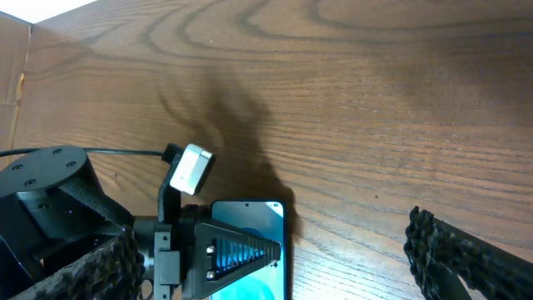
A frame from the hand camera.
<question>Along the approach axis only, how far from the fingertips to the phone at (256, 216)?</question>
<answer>About 143mm</answer>
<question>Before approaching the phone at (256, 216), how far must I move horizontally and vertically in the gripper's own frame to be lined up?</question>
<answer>Left 9mm, down 100mm</answer>
